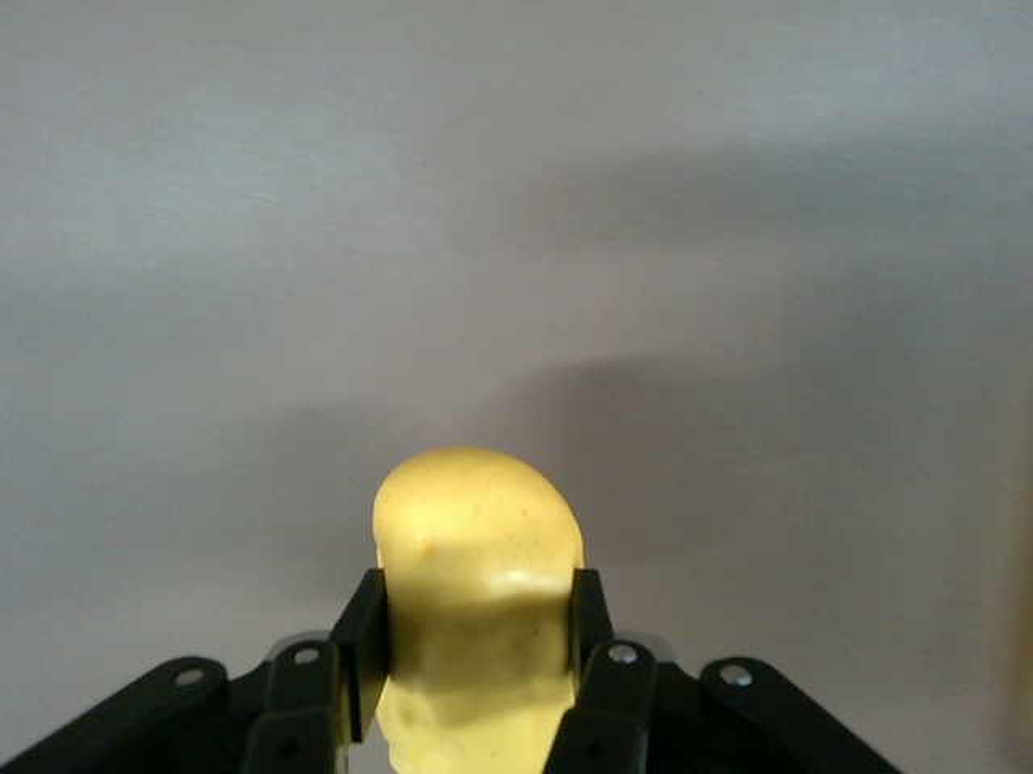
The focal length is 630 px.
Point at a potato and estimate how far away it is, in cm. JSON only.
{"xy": [478, 557], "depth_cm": 13.2}
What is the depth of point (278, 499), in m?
0.260
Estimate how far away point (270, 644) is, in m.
0.280
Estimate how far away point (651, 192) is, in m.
0.226
